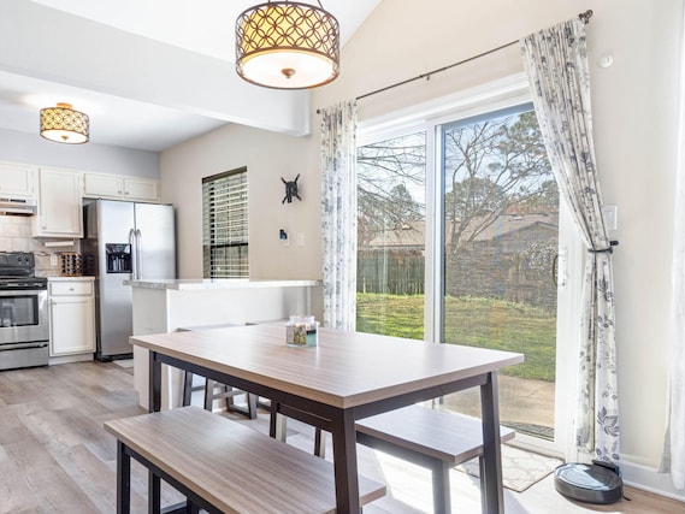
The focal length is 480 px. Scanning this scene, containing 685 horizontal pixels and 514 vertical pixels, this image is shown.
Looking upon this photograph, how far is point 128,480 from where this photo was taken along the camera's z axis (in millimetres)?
1778

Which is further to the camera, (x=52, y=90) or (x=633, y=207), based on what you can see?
(x=52, y=90)

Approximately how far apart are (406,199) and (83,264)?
4.14 m

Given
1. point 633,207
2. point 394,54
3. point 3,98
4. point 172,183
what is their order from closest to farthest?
point 633,207, point 394,54, point 3,98, point 172,183

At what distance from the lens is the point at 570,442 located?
2.58 m

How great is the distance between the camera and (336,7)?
345 centimetres

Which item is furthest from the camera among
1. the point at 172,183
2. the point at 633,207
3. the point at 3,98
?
the point at 172,183

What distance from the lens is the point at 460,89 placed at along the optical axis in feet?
9.89

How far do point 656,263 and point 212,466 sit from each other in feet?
7.05

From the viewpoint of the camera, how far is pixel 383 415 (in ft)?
6.29

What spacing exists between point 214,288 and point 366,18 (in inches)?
90.7

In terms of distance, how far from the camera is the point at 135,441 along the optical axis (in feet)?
5.41

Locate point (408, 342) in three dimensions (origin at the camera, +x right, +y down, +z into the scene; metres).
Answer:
(0.28, 0.36, 2.02)

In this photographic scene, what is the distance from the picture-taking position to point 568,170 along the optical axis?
2.49m

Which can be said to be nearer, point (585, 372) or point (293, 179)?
point (585, 372)

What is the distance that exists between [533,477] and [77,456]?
8.11 ft

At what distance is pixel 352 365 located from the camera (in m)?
1.53

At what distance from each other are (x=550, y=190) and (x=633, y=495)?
1.57 meters

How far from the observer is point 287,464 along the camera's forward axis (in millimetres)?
1515

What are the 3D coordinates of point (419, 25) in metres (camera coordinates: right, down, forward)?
(0.52, -1.56, 3.26)

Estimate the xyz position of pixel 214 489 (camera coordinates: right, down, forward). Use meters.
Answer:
(-0.35, 0.64, 1.32)

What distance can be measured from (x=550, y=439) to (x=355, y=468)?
1989 millimetres
